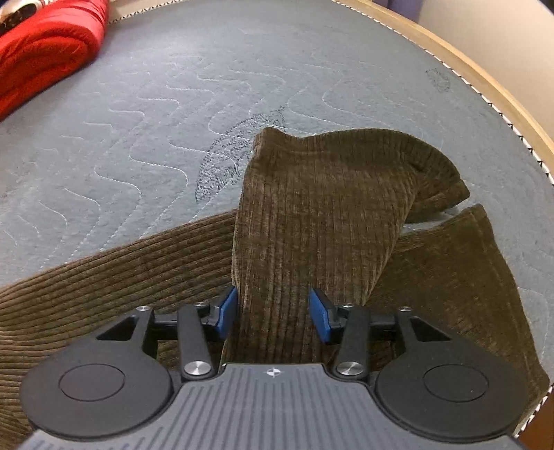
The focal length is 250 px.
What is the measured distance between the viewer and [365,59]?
16.70 inches

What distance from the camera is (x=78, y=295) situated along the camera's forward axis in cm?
17.5

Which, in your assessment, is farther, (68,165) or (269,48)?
(269,48)

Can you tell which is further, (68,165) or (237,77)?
(237,77)

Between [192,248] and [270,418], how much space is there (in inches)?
6.73

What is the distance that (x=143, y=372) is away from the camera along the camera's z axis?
0.054 metres

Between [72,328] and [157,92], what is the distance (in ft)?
1.238

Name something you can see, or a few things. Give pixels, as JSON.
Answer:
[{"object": "leg", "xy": [311, 207]}, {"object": "red cloth", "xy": [44, 44]}]

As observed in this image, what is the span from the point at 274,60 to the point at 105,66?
17.54 inches

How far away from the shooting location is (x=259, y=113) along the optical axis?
31.8 cm

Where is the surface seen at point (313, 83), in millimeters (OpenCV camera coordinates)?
(68, -243, 360)

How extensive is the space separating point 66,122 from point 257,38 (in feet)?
1.473

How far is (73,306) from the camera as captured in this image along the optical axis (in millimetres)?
170

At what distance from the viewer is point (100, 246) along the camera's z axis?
226 millimetres

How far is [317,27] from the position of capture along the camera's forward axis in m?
0.527

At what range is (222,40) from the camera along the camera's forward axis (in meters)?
0.474

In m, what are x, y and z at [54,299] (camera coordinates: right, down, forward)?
(-0.195, 0.057, 0.169)

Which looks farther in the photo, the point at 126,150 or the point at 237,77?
the point at 237,77
